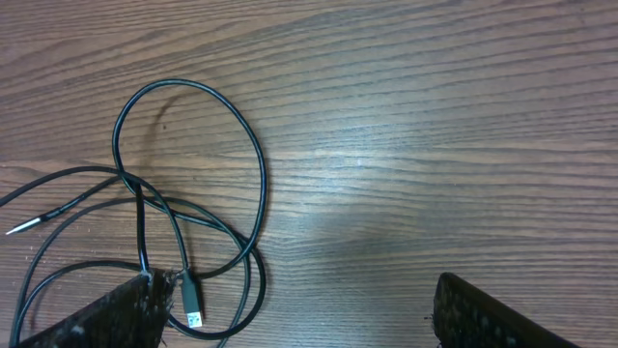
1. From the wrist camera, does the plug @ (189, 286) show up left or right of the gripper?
Left for the plug @ (189, 286).
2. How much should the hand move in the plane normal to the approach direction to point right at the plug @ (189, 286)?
Shift 10.0 cm left and 12.7 cm down.
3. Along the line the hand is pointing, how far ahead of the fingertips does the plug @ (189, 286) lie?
Around 12.9 cm forward.
